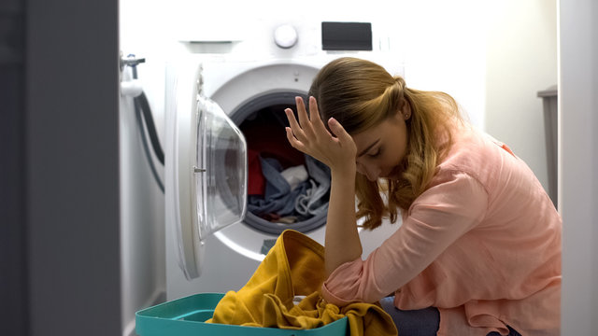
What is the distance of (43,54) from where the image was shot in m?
0.35

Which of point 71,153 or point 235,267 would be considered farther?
point 235,267

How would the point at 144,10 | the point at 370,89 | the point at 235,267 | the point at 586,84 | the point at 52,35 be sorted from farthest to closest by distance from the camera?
the point at 144,10 > the point at 235,267 > the point at 370,89 > the point at 586,84 > the point at 52,35

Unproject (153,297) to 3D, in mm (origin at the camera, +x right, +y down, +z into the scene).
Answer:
(-473, 421, 1618)

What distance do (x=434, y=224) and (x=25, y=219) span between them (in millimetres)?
543

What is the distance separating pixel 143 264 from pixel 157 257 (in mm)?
232

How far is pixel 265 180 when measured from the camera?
5.36 ft

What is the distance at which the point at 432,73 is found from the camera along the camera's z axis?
2.00 meters

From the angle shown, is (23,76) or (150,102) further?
(150,102)

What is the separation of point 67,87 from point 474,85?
71.3 inches

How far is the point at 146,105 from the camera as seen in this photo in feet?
4.73

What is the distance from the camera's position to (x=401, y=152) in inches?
33.2

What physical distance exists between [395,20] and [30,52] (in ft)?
6.08

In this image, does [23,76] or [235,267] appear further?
[235,267]

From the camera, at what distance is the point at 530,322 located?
0.80m

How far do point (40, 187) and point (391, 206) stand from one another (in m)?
0.67

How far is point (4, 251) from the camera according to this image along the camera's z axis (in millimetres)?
361

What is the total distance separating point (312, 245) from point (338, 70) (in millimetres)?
325

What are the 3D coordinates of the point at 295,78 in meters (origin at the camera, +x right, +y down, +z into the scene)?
(-0.01, -0.24, 1.36)

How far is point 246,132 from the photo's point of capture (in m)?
1.69

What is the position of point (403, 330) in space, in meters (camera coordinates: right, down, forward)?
(0.18, 0.28, 0.87)

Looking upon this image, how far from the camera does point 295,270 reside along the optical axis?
35.6 inches

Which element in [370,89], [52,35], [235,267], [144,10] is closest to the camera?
[52,35]
